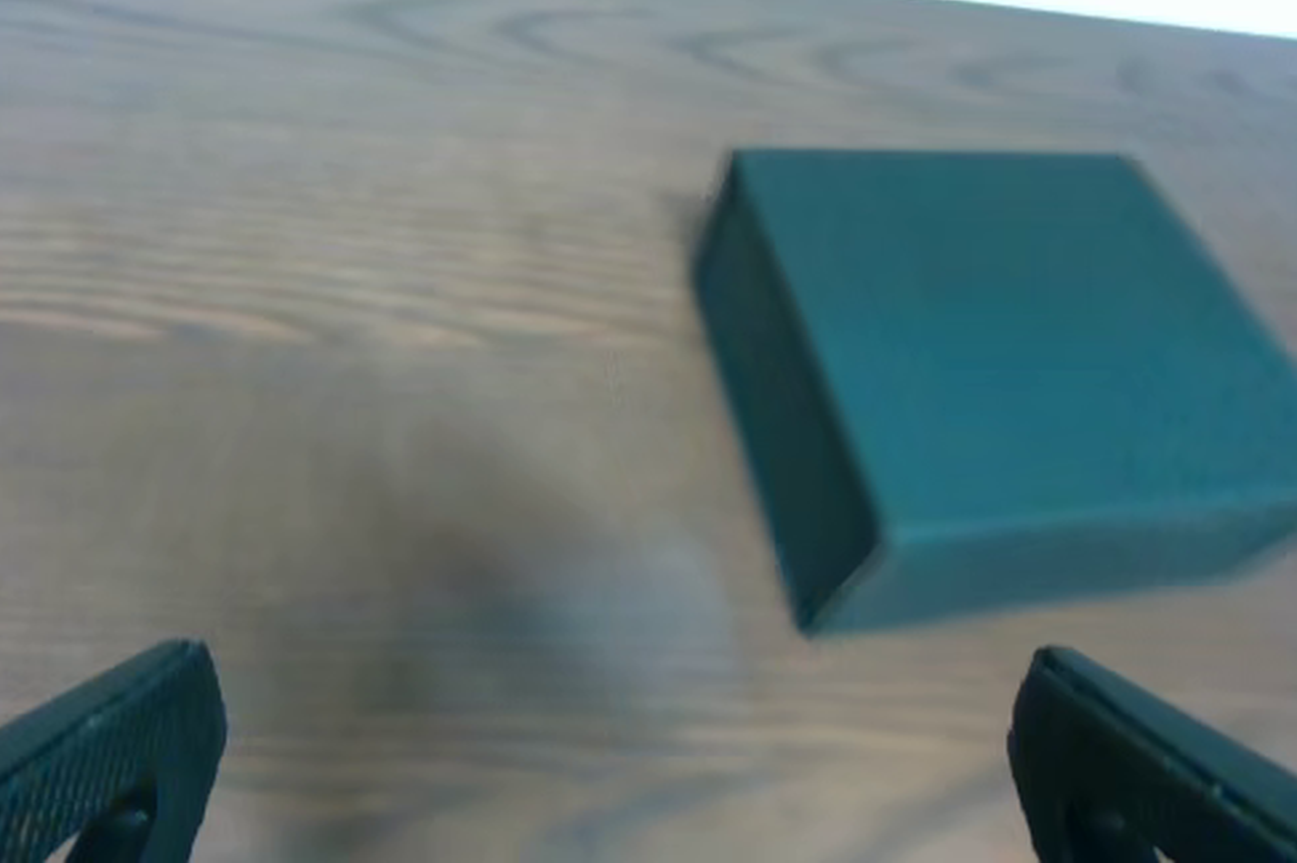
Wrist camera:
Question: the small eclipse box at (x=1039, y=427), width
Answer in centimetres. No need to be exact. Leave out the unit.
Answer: 21

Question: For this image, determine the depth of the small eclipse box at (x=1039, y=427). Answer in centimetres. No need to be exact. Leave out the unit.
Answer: 29

